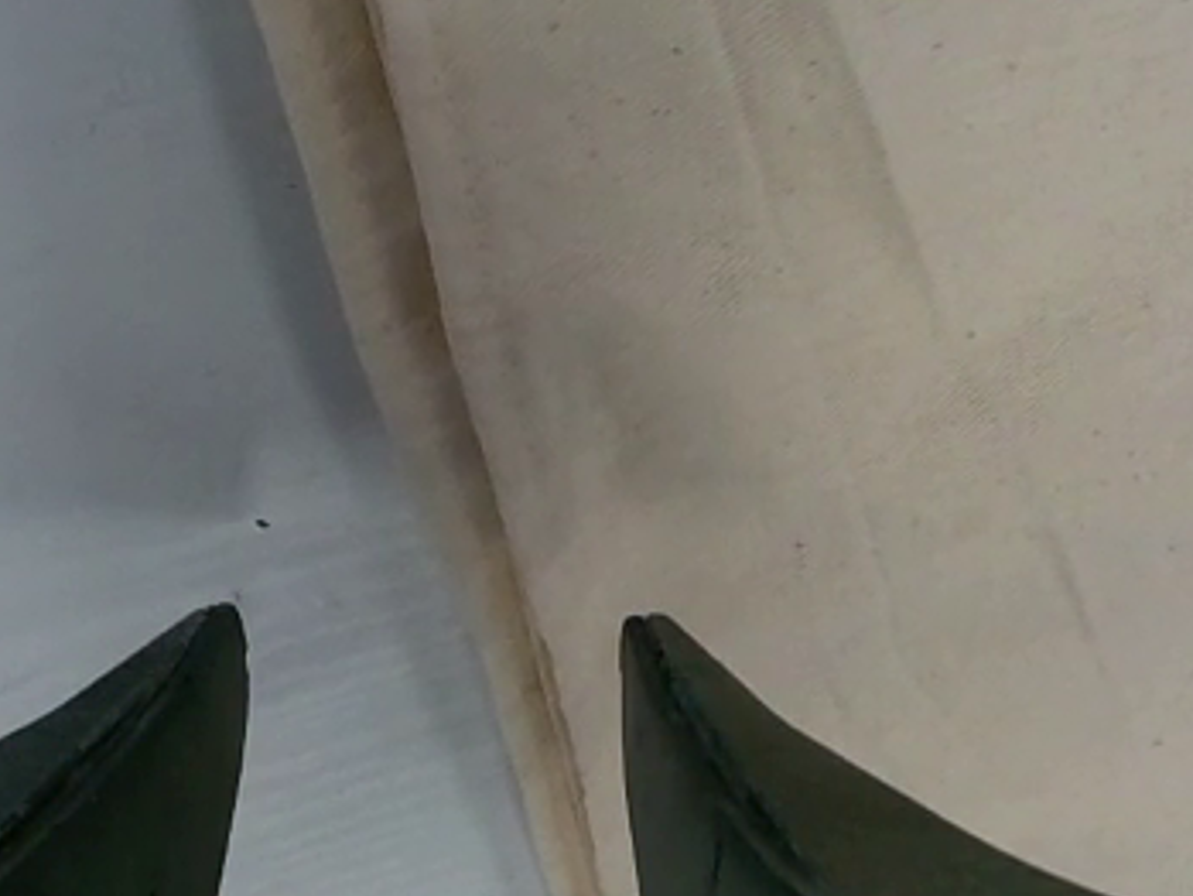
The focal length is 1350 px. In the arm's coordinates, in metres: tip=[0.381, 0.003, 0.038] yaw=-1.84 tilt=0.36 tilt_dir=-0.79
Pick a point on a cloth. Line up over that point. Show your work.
Cloth: pixel (941, 135)
Going straight down, the gripper lands at: (410, 521)
Error right in the picture ≈ 0.062 m
Error up in the picture ≈ 0.046 m
Picture right, in the arm's axes = (cos(yaw), sin(yaw)) = (cos(-1.84), sin(-1.84)) = (-0.266, -0.964)
Picture up, in the arm's axes = (-sin(yaw), cos(yaw)) = (0.964, -0.266)
Move = error right × picture right + error up × picture up = 0.062 × (-0.266, -0.964) + 0.046 × (0.964, -0.266) = (0.028, -0.072) m
Goal = tip + move = (0.381, 0.003) + (0.028, -0.072) = (0.409, -0.069) m
Length of the move = √(0.028² + (-0.072)²) = 0.077 m
Lined up already (within 0.02 m)? 0.077 ≥ 0.02, so no
